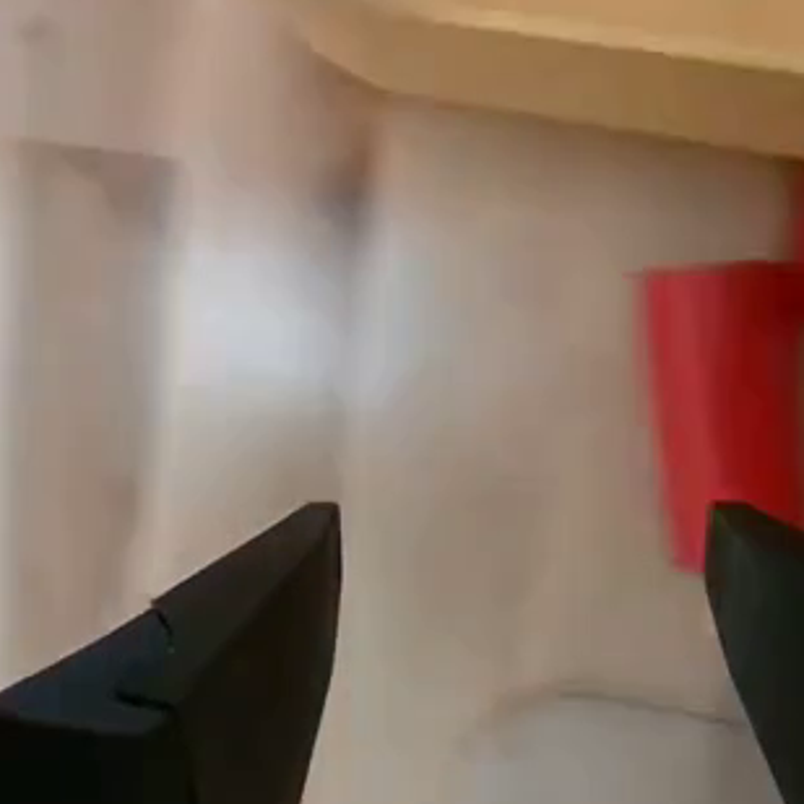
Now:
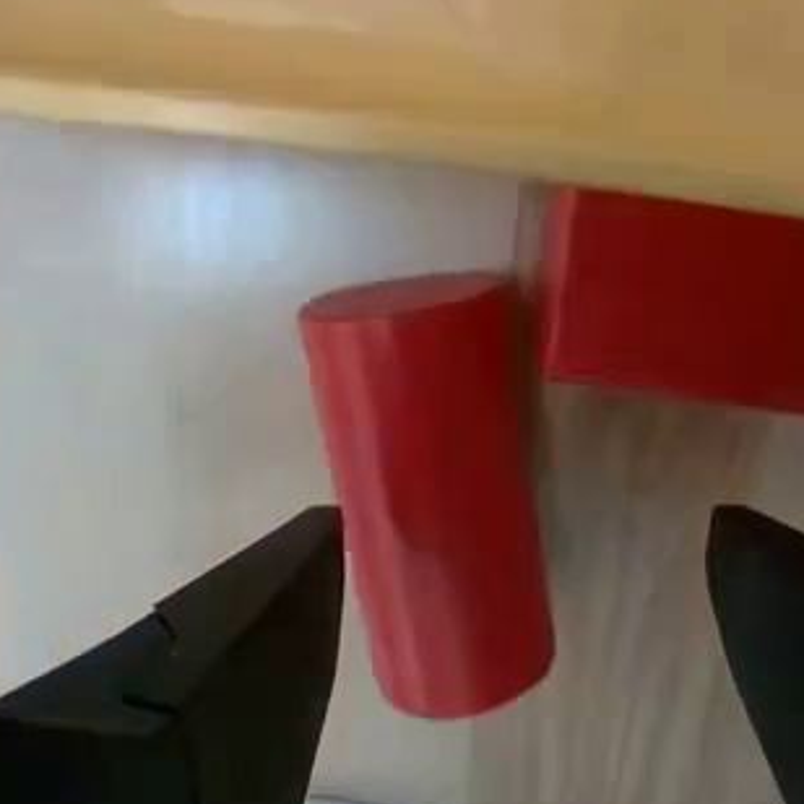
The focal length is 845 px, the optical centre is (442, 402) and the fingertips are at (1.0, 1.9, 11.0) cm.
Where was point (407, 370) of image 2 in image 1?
[724, 327]
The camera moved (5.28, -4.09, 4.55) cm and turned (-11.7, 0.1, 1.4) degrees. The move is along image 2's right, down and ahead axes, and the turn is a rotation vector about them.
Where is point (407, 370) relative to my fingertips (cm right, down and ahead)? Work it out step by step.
Same point in image 1: (724, 327)
Lens distortion: small
With the camera's turn undone = (724, 327) rotated by (11.7, -0.1, -1.4) degrees = (730, 140)
Shift in x = 730 - 407 = 323 px
Pixels from centre = 730 - 442 = 288 px
Depth = (focal length * move right - pixels from centre * move ahead) / shift = (845 * 5.28 - 288 * 4.55) / 323 = (4461.6 - 1310.4) / 323 = 3151.2 / 323 = 9.8 cm
Right of the camera = (x - centre x) * depth / focal length = (407 - 442) * 9.8 / 845 = -0.4 cm
Down from the camera = (y - centre y) * depth / focal length = (370 - 402) * 9.8 / 845 = -0.4 cm
From the fingertips = (right, down, depth) - fingertips = (-0.4, -0.4, 9.8) - (1.0, 1.9, 11.0) = (-1.4, -2.3, -1.2) cm
Between the fingers? no
